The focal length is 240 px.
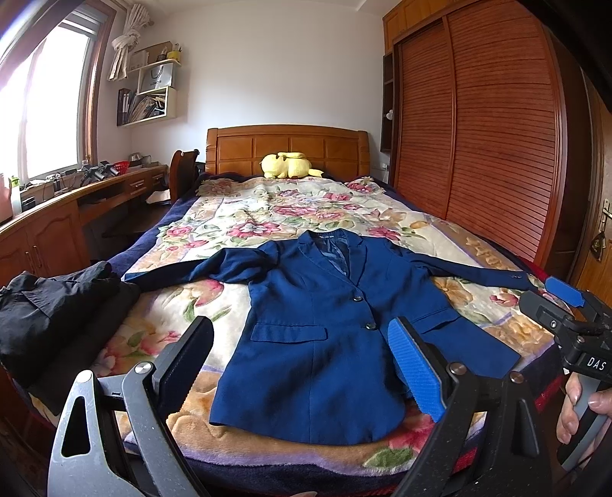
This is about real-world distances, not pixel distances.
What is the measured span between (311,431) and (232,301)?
299 millimetres

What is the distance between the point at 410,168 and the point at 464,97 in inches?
25.30

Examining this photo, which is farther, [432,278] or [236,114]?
[236,114]

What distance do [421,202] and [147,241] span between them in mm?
1407

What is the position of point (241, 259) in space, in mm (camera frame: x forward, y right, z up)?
(523, -131, -1)

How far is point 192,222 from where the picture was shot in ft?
2.920

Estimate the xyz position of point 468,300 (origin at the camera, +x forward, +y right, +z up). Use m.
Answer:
(0.430, 0.382, -0.096)

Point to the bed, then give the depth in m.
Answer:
[267,214], 0.973 m

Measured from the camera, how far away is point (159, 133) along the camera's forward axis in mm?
1497

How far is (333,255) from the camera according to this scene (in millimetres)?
622

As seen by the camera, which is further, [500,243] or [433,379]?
[500,243]

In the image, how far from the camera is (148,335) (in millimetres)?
331

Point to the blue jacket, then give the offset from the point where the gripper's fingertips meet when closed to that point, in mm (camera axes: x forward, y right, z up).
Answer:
(325,324), offset (250, 43, -75)

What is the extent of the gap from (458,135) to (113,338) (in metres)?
1.431

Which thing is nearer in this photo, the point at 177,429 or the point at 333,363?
the point at 177,429

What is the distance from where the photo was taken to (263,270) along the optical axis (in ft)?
1.734

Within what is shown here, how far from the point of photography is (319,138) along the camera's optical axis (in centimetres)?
167.5

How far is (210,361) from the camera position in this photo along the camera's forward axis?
0.305 metres

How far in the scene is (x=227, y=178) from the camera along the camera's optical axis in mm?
1503
